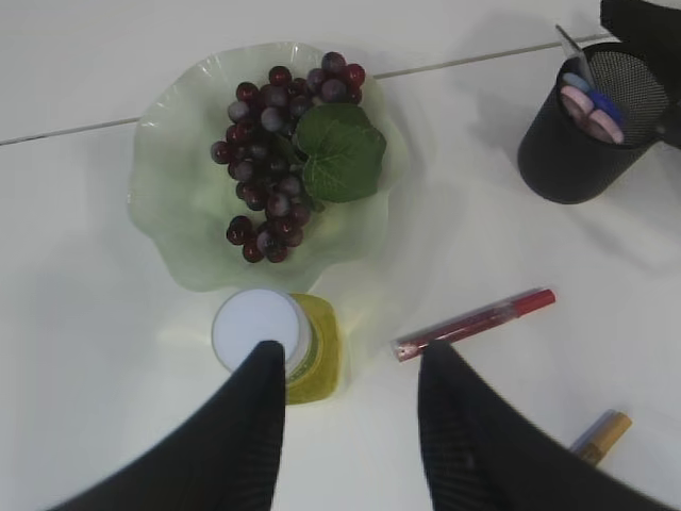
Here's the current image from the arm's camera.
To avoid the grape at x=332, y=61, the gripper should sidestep right.
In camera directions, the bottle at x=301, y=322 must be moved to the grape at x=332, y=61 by 1.0 centimeters to the right, 17.1 centimeters up and 17.6 centimeters forward.
